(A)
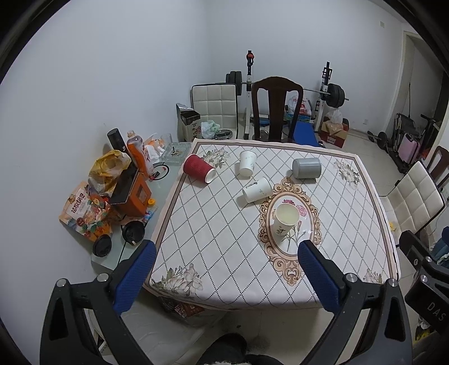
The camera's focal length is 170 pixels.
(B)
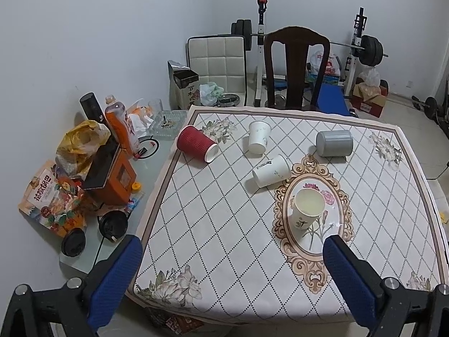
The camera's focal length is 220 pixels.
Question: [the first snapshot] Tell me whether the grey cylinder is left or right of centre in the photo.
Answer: right

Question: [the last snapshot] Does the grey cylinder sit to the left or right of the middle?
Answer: right

